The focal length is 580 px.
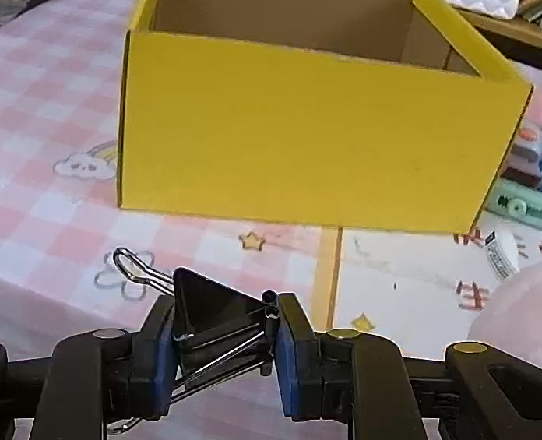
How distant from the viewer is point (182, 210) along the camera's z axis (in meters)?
0.36

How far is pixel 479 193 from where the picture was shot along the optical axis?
1.262 feet

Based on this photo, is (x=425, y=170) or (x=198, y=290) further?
(x=425, y=170)

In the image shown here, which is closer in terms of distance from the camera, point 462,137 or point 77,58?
point 462,137

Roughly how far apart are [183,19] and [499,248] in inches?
13.00

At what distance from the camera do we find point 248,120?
0.33 m

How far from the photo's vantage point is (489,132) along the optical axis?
1.166ft

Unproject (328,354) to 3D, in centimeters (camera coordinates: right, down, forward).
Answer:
(1.1, 2.5, 10.4)

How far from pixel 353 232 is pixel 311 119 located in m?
0.09

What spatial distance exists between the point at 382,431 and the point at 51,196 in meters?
0.33

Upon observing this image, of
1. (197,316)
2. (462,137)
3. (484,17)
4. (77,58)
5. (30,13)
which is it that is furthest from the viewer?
(484,17)

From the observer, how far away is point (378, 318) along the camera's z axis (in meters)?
0.33

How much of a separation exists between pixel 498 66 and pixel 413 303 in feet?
0.56

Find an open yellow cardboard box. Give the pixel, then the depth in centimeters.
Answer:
[307,137], 34.0 centimeters

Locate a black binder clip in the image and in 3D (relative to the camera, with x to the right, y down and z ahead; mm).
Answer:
[211,315], at (-14, 23, 138)

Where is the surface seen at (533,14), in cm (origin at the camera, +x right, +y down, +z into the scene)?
(40.8, -30.5, 78.9)

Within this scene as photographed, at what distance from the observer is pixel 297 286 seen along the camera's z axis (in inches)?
13.38

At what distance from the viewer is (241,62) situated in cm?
30.1

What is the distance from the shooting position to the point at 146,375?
94mm
